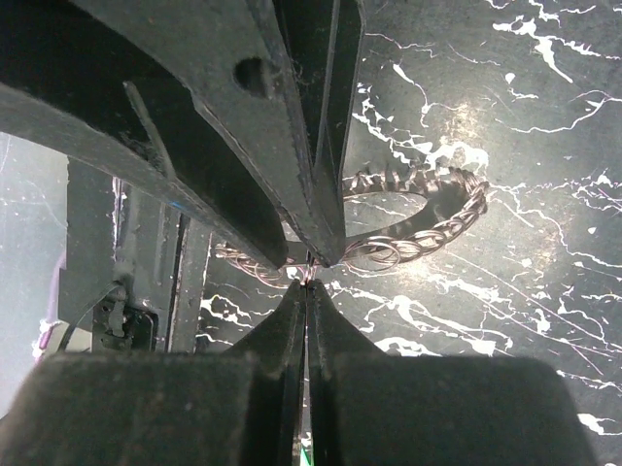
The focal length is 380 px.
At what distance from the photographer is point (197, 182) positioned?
3.85 inches

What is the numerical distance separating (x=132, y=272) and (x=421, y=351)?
0.937 feet

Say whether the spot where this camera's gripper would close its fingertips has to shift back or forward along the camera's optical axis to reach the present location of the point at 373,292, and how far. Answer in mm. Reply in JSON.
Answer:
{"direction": "forward", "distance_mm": 177}

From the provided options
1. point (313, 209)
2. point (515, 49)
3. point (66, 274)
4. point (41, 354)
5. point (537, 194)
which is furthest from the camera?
point (41, 354)

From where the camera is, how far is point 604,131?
0.26m

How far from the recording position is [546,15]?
0.24m

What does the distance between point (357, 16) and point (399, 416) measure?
11.1 cm

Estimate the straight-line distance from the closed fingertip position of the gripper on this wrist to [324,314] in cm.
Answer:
4.6

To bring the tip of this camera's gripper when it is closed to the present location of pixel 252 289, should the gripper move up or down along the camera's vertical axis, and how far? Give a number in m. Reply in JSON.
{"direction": "down", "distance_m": 0.029}

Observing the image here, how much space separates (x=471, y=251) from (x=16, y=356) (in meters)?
0.52

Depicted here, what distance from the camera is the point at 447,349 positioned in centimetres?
32.7

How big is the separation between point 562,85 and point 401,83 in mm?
106

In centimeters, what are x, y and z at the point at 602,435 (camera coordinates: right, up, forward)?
(24.7, -16.9, 32.0)

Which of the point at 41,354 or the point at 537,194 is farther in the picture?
the point at 41,354

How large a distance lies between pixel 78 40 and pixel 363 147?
9.40 inches

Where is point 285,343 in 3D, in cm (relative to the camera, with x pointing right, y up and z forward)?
(-0.6, -2.3, 8.4)

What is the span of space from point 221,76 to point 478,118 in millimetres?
255

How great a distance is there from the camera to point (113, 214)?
14.17 inches

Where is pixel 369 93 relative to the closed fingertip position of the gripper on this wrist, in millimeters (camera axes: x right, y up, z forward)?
(45, 126, 132)

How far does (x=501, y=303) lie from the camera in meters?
0.31

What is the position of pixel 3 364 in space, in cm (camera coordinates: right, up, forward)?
(-37.5, -15.5, 45.8)

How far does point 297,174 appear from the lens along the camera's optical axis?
88mm

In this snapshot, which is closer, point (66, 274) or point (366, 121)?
point (366, 121)

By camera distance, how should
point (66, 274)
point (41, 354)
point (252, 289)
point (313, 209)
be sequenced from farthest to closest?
1. point (41, 354)
2. point (66, 274)
3. point (252, 289)
4. point (313, 209)

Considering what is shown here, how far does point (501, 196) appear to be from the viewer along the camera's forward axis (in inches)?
11.11

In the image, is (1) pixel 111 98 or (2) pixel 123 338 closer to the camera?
(1) pixel 111 98

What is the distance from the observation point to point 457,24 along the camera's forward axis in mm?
257
